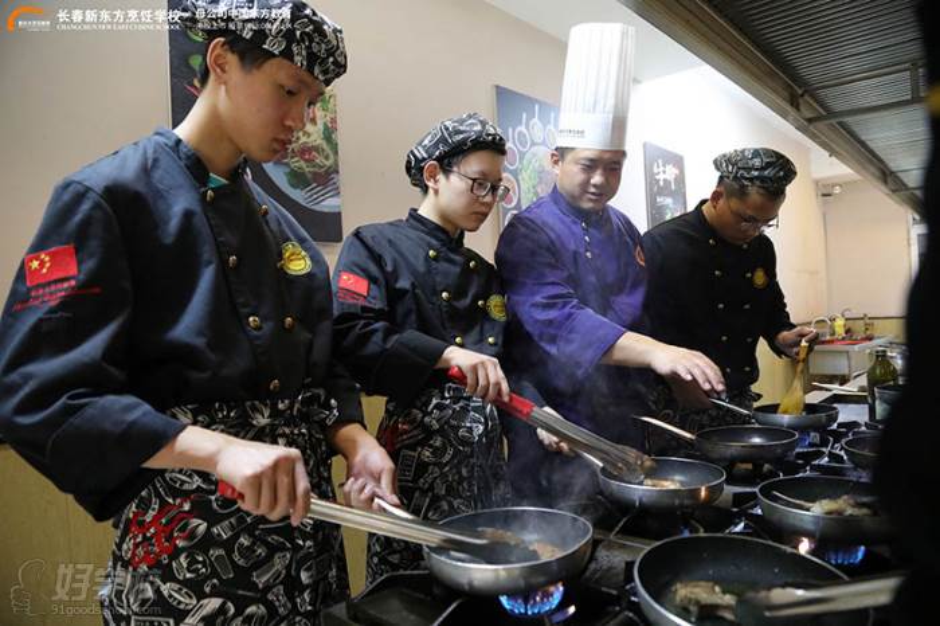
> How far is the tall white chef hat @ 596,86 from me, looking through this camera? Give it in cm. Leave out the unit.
171.9
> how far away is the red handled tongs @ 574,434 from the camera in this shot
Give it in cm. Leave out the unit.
118.1
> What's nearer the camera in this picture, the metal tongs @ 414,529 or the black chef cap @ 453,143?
metal tongs
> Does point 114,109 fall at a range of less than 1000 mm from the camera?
No
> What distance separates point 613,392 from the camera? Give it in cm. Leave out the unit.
167.0
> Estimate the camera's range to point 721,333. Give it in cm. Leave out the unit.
198.2
